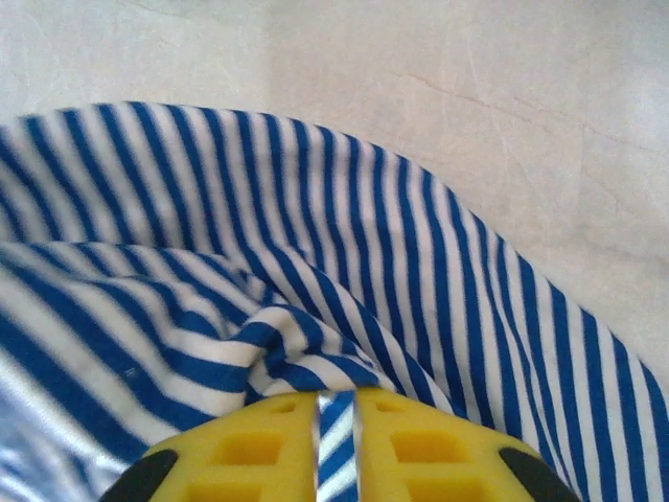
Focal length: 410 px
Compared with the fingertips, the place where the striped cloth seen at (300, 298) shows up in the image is higher.
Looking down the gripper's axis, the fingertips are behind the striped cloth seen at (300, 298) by 5.7 centimeters.
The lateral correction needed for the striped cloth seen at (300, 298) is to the left.
